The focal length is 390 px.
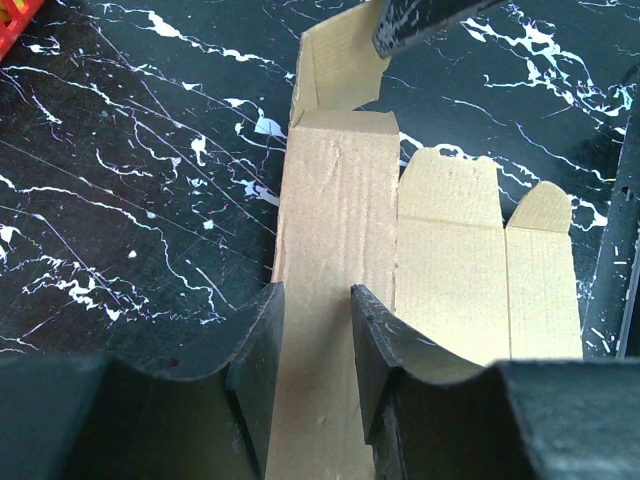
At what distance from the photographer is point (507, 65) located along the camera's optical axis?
0.31 meters

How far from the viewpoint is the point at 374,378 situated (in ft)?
0.34

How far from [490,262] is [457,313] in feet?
0.14

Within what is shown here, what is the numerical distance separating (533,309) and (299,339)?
18.7 centimetres

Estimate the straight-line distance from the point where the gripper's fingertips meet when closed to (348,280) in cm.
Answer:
1.4

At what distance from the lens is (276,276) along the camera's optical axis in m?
0.15

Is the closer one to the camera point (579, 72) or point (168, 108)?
point (168, 108)

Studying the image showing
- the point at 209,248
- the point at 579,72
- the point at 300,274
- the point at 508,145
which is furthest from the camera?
the point at 579,72

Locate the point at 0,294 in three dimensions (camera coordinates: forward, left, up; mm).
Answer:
(222, 184, -29)

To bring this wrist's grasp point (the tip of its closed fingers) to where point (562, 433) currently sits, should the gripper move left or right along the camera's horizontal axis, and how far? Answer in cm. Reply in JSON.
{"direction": "right", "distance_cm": 2.1}

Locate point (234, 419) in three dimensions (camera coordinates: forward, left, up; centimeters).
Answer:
(7.7, 1.7, -3.5)

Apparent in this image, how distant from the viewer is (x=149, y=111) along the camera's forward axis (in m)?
0.26

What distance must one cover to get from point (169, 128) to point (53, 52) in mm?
97

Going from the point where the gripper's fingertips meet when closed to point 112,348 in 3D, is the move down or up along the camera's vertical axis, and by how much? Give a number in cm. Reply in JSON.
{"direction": "down", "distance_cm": 4.1}

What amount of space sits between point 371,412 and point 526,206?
0.21m

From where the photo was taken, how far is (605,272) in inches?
11.48

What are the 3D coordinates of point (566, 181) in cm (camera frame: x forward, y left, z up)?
(29.1, -18.5, 4.7)

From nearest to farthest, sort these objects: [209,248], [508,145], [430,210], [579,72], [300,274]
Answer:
[300,274] → [209,248] → [430,210] → [508,145] → [579,72]

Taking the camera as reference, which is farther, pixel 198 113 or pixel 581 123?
pixel 581 123

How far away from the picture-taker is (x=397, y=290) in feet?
0.82

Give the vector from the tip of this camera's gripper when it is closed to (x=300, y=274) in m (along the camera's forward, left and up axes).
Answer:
(0.005, 0.006, 0.007)

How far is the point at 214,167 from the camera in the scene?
25.8 centimetres

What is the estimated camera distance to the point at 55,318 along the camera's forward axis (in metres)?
0.22

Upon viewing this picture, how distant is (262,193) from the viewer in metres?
0.26

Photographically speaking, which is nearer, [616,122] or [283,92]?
[283,92]

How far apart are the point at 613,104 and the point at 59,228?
0.42 metres

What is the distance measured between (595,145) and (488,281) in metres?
0.15
